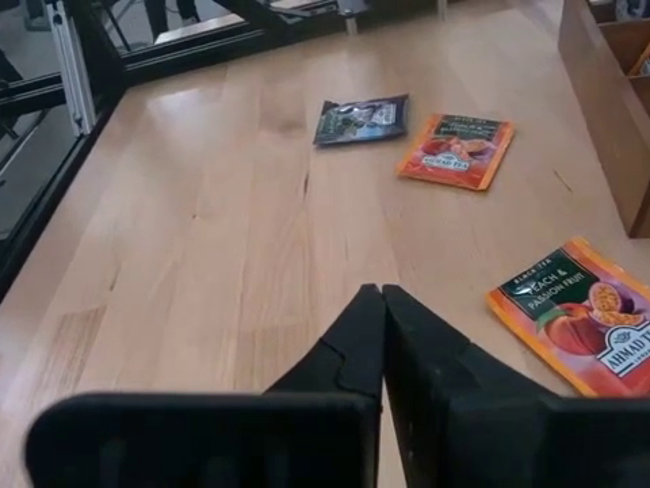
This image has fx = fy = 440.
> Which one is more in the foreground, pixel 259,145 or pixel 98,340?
Pixel 98,340.
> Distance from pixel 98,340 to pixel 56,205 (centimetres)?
19.5 cm.
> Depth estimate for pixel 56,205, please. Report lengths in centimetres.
39.9 cm.
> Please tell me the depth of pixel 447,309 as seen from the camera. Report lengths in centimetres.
22.5 cm.
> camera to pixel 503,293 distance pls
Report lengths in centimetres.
22.1 cm.
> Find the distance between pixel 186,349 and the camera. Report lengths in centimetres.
24.6 cm.
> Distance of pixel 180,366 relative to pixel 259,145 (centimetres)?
20.9 cm.
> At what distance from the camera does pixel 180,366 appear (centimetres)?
23.8 cm.
